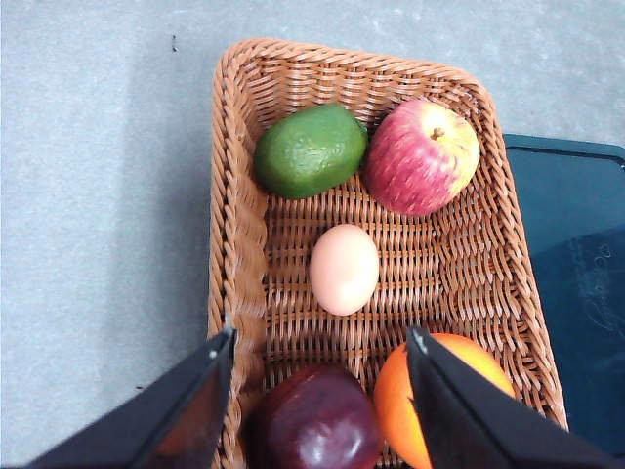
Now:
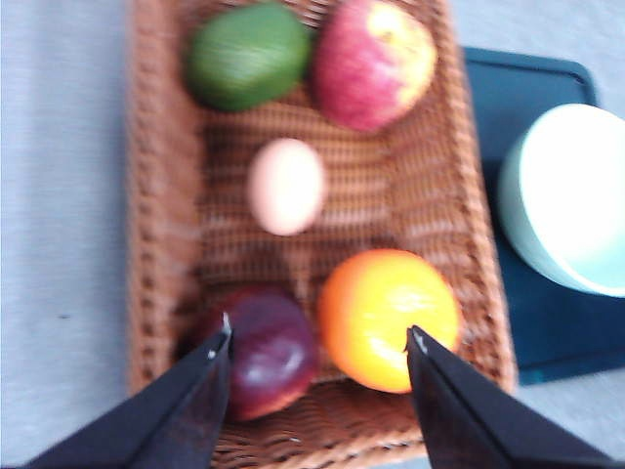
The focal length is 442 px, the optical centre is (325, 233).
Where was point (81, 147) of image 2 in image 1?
[163, 231]
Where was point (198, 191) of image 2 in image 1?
[265, 272]
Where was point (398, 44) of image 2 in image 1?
[446, 141]
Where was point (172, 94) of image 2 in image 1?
[247, 187]
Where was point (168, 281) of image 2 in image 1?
[237, 358]
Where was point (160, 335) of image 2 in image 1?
[229, 413]
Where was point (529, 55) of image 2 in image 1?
[573, 141]
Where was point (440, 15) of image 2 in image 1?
[482, 110]
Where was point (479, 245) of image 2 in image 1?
[537, 333]
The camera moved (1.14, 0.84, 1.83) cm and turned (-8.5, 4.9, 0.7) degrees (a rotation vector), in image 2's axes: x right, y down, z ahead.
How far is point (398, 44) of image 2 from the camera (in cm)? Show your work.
In image 1: (446, 141)
Lens distortion: small
Corrected for the turn = (446, 141) rotated by (8.5, -4.9, -0.7) degrees = (409, 71)
Shift in y = 71 - 44 = 27 px
Pixels from centre = 71 - 233 = -162 px
Depth = (focal length * move down - pixels from centre * move ahead) / shift = (442 * 0.84 - (-162) * 1.83) / 27 = (371.28 - (-296.46)) / 27 = 667.74 / 27 = 24.7 cm
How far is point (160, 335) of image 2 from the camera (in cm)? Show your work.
In image 1: (229, 413)
Lens distortion: small
Corrected for the turn = (229, 413) rotated by (8.5, -4.9, -0.7) degrees = (196, 345)
Shift in x = 196 - 160 = 36 px
Pixels from centre = 196 - 325 = -129 px
Depth = (focal length * move right - pixels from centre * move ahead) / shift = (442 * 1.14 - (-129) * 1.83) / 36 = (503.88 - (-236.07)) / 36 = 739.95 / 36 = 20.6 cm
